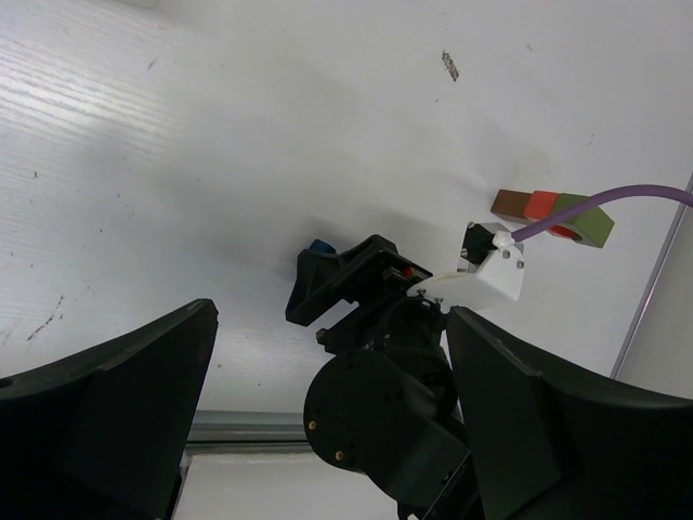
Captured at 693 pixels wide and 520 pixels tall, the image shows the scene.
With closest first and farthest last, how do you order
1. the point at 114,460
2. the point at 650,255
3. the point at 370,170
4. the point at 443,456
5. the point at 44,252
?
the point at 114,460, the point at 443,456, the point at 44,252, the point at 370,170, the point at 650,255

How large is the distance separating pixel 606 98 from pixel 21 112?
2.070ft

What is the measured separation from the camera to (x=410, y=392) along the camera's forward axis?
198 mm

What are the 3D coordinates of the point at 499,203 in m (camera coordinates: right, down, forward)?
(0.178, -0.071, 0.494)

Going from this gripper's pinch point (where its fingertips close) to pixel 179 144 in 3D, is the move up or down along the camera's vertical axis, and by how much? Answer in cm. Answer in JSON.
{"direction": "up", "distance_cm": 10.8}

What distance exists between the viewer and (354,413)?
0.198 m

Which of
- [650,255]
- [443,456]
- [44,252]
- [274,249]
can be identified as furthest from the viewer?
[650,255]

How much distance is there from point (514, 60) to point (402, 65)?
0.151 metres

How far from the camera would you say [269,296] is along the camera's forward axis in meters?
0.393

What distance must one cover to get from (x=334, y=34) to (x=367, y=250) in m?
0.202

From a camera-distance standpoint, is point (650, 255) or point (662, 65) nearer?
point (662, 65)

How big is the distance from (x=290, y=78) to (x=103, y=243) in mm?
197

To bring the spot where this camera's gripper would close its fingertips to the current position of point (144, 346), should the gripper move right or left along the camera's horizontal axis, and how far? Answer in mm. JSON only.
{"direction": "left", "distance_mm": 42}

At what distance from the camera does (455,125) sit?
1.462 feet

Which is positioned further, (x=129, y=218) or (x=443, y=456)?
(x=129, y=218)

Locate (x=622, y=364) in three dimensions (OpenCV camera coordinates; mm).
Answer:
(506, 185, 773)

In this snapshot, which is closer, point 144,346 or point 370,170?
point 144,346

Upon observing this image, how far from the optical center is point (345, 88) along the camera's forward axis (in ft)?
1.239

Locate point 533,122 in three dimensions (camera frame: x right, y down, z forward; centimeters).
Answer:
(22.1, -16.7, 50.0)

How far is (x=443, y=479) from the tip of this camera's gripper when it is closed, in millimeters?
111

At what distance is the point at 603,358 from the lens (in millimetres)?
721

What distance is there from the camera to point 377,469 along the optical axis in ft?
0.597

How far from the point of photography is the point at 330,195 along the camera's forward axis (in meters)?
0.397

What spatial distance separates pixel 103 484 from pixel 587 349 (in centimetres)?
75.4

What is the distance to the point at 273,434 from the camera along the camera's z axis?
43.5 centimetres

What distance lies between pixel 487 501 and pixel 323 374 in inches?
4.73

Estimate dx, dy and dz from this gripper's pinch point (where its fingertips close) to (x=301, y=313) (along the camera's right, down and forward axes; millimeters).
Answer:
(-28, 21, 173)
